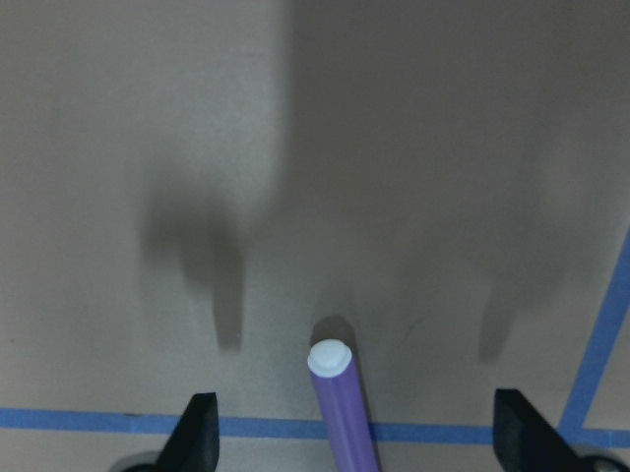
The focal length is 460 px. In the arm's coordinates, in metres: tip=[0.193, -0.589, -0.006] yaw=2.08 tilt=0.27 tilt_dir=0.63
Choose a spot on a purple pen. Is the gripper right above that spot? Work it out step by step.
Purple pen: at (331, 363)
Where the gripper would land: (352, 399)
Error right in the image ≈ -0.008 m
Error up in the image ≈ 0.017 m
Image right, in the arm's axes = (cos(yaw), sin(yaw)) = (cos(2.08), sin(2.08)) = (-0.487, 0.873)
Image up, in the arm's axes = (-sin(yaw), cos(yaw)) = (-0.873, -0.487)
Move = error right × image right + error up × image up = -0.008 × (-0.487, 0.873) + 0.017 × (-0.873, -0.487) = (-0.011, -0.015) m
Target = tip + move = (0.193, -0.589) + (-0.011, -0.015) = (0.182, -0.604) m
Length of the move = √((-0.011)² + (-0.015)²) = 0.019 m
Lined up (within 0.02 m)? 0.019 < 0.02, so yes
